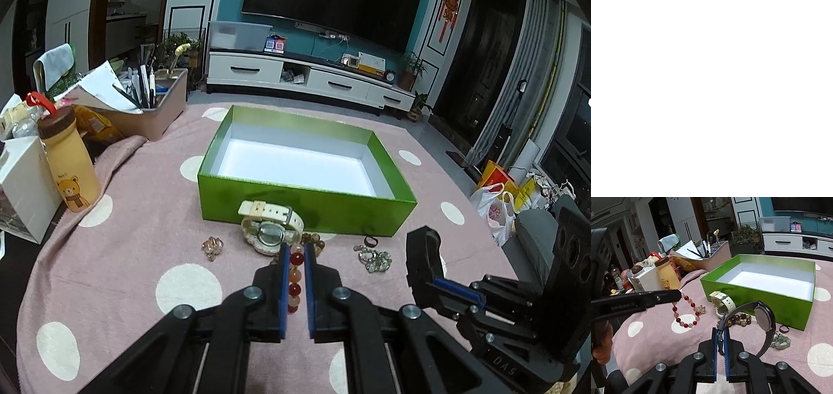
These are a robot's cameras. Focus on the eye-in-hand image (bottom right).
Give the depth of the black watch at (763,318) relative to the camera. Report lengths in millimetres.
The black watch at (763,318) sits about 132 millimetres away.

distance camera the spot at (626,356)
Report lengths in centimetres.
Roughly 25.3 centimetres from the viewpoint.

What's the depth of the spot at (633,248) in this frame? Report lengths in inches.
Around 143.4 inches.

